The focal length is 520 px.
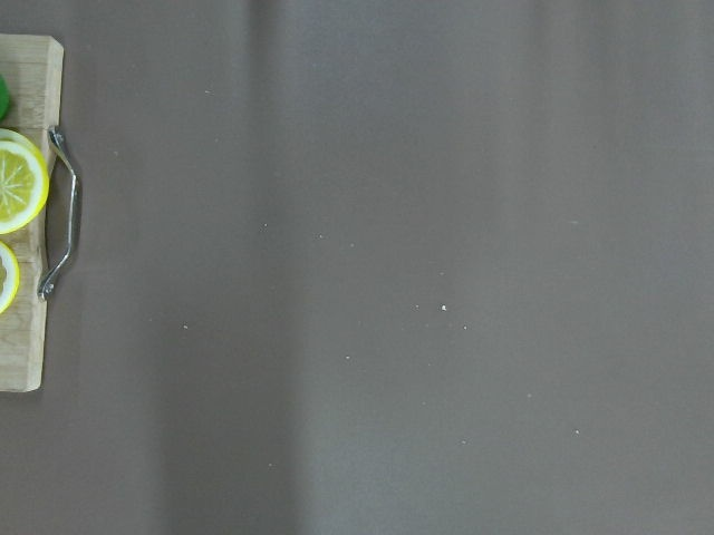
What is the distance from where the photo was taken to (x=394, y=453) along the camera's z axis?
348mm

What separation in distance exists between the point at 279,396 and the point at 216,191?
0.147m

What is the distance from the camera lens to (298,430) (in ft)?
1.142

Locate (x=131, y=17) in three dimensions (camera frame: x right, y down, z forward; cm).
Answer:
(-16.0, -17.5, 36.2)

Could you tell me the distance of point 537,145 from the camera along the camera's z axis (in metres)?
0.361

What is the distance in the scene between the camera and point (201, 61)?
0.361 meters

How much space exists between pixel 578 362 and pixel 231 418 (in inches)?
9.41

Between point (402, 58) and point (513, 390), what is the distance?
0.243m

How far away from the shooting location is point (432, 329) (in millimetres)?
353

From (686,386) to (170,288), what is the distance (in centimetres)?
36.0

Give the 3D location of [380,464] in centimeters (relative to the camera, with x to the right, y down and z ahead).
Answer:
(1.5, 13.4, 34.8)

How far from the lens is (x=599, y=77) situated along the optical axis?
0.364 m

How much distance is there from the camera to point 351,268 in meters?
0.354

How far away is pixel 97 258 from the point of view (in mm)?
353

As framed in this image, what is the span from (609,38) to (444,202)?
0.549ft

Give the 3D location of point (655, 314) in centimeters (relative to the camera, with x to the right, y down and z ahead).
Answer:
(20.5, 3.4, 35.6)

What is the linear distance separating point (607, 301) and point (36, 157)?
388 millimetres

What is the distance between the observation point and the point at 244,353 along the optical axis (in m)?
0.350
